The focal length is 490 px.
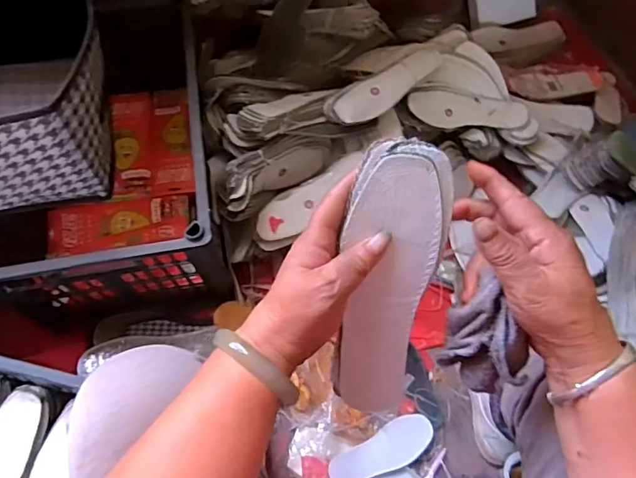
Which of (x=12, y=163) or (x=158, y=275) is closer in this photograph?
(x=12, y=163)

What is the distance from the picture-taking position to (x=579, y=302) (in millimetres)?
305

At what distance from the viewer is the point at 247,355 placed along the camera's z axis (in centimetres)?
32.8

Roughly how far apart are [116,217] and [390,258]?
2.205 feet

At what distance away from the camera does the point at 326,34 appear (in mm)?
969

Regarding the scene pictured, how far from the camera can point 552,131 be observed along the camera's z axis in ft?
3.165

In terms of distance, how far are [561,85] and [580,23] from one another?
30.0cm

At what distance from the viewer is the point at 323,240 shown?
33.4cm

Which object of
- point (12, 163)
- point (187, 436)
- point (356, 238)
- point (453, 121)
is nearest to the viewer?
point (187, 436)

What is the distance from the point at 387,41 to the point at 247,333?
2.949 ft

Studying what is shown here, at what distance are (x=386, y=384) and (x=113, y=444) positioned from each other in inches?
8.24

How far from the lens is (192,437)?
0.303m

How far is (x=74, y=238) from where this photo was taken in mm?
862

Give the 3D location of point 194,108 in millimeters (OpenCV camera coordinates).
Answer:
(-187, -198, 743)

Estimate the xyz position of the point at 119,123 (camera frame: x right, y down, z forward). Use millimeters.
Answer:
(-390, -226, 961)

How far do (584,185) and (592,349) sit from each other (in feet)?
2.088

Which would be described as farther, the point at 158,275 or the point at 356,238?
the point at 158,275

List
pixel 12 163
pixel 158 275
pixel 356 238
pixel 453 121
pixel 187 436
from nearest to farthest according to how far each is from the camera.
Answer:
1. pixel 187 436
2. pixel 356 238
3. pixel 12 163
4. pixel 158 275
5. pixel 453 121

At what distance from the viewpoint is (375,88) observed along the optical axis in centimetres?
85.8

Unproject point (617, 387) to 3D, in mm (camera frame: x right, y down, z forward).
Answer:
(188, 93, 307)

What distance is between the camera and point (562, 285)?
1.008 ft

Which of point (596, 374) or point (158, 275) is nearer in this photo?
point (596, 374)

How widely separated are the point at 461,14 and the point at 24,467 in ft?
4.197
